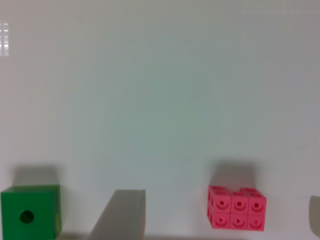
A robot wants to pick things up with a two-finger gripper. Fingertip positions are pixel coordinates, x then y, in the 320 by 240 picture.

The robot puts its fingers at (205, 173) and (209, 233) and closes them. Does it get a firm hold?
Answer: Yes

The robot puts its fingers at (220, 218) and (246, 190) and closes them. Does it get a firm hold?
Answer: No

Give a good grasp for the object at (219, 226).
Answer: [[209, 227], [257, 181]]

